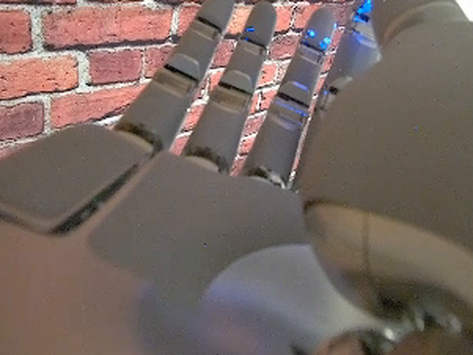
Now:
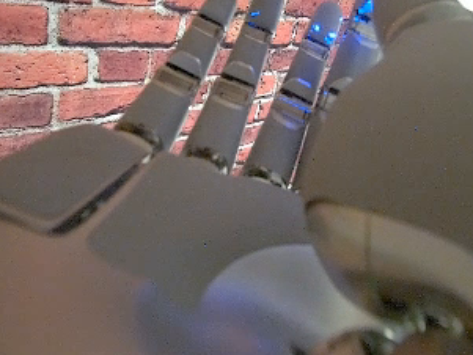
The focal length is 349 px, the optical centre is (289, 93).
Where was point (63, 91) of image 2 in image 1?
[54, 98]
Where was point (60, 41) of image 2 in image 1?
[46, 46]
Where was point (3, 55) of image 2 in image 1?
out of view
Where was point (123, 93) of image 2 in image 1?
[118, 95]
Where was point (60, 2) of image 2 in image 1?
[42, 5]
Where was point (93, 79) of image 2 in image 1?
[85, 83]
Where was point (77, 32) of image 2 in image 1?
[64, 35]
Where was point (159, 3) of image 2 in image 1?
out of view
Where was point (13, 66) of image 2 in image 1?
out of view
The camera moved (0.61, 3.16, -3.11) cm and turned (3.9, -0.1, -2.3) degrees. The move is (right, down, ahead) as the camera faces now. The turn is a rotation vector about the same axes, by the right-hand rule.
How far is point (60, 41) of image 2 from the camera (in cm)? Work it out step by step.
Same point in image 1: (46, 46)
Lens distortion: small
With the camera's turn undone = (46, 46) rotated by (-3.9, 0.1, 2.3) degrees = (50, 60)
Shift in y = 60 - 41 = 19 px
Pixels from centre = 60 - 93 = -33 px
Depth = (focal length · move down - pixels from centre · move ahead) / shift = (349 · 3.16 - (-33) · (-3.11)) / 19 = (1102.84 - 102.63) / 19 = 1000.21 / 19 = 52.6 cm
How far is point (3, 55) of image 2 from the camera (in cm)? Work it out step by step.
Same point in image 1: out of view, so can't triangulate
Depth by eye ≈ 49.5 cm
